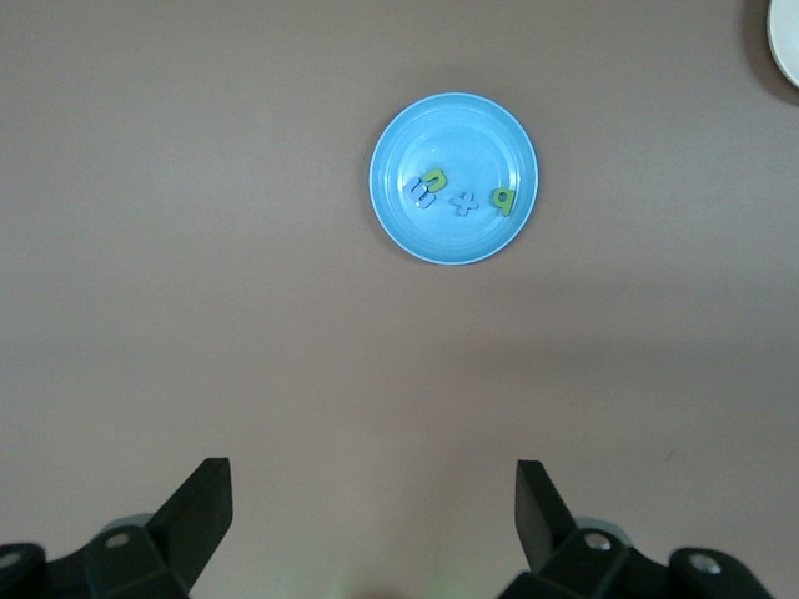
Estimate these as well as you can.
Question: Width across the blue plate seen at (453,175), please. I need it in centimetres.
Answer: 19.7 cm.

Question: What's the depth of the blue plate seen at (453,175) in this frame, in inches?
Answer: 23.2 in.

